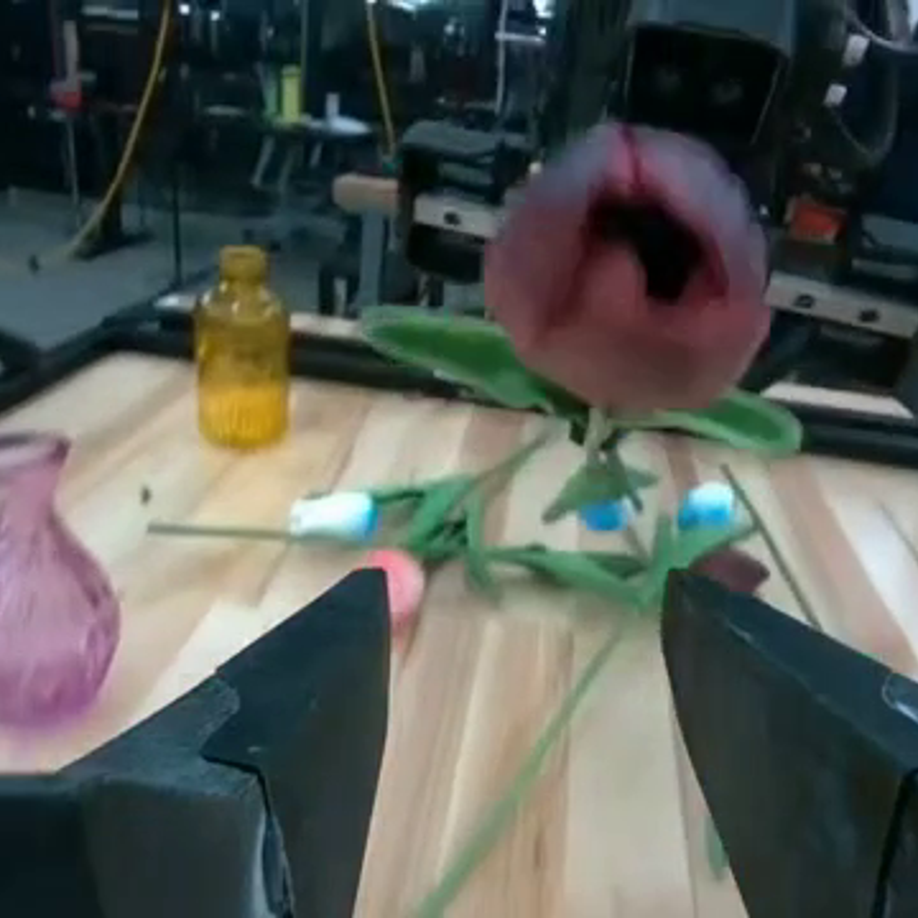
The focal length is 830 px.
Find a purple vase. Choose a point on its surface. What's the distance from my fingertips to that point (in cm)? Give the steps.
Where the fingertips would meet: at (528, 611), depth ≈ 11.0 cm
Purple vase: at (31, 623), depth ≈ 29.5 cm
Ahead = object depth - fingertip depth = 29.5 - 11.0 = 18.5 cm
Right of the fingertips ≈ -16.1 cm
Down from the fingertips ≈ 3.7 cm
Total distance = sqrt(ahead^2 + right^2 + down^2) = sqrt(18.5^2 + (-16.1)^2 + 3.7^2) = 24.8 cm
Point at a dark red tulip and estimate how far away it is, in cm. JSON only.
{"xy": [628, 251], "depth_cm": 17.7}
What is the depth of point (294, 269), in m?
4.362
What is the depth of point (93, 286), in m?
3.892
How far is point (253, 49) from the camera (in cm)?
408.1
